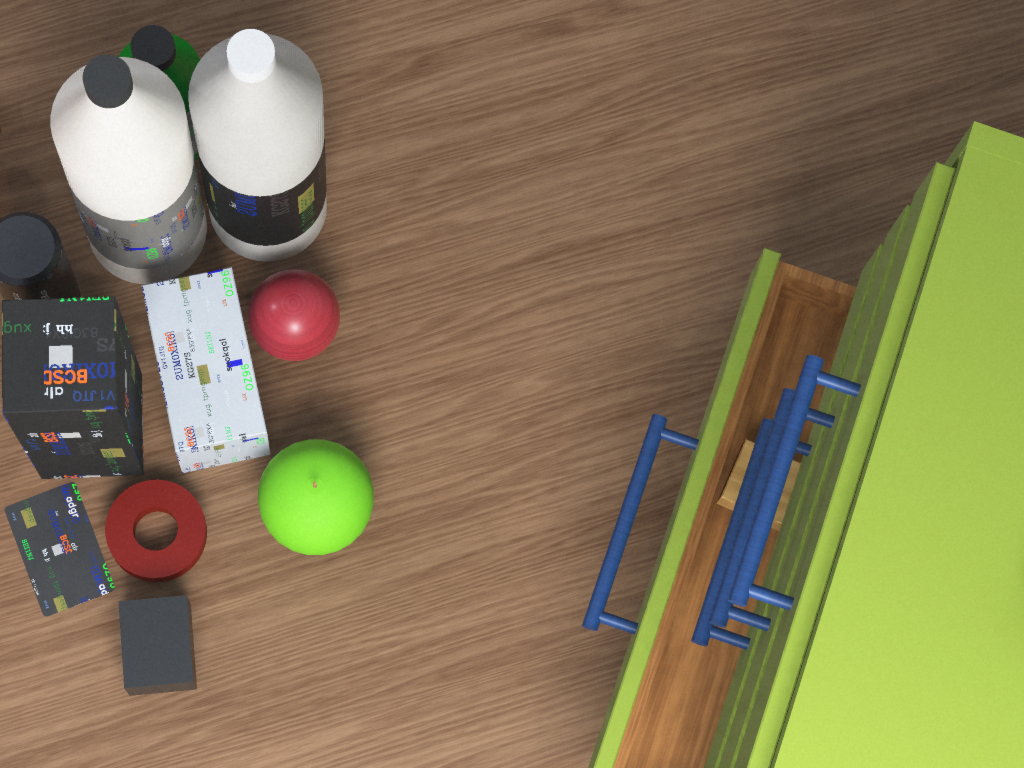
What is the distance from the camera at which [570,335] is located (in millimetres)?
1860

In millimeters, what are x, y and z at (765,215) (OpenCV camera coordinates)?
(191, -127, 1892)

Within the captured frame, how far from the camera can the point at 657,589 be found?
1653 mm

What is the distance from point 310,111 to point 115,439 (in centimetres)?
26.3

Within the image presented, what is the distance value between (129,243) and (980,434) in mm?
640

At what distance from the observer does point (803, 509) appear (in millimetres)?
1547

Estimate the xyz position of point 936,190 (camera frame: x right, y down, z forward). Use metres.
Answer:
(0.249, -0.114, 1.471)

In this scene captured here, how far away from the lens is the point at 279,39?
1.65m

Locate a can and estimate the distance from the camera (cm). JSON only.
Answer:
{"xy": [33, 260], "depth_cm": 171.1}

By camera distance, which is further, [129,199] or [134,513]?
[134,513]

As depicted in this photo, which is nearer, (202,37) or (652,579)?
(652,579)

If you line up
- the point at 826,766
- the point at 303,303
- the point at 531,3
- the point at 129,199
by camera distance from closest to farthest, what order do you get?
the point at 826,766 → the point at 129,199 → the point at 303,303 → the point at 531,3

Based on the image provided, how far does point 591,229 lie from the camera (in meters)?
1.88

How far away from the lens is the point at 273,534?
69.56 inches

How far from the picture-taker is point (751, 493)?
1.53m

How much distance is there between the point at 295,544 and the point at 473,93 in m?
0.38

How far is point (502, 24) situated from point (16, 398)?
52.0 centimetres

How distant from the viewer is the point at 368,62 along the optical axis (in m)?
1.90
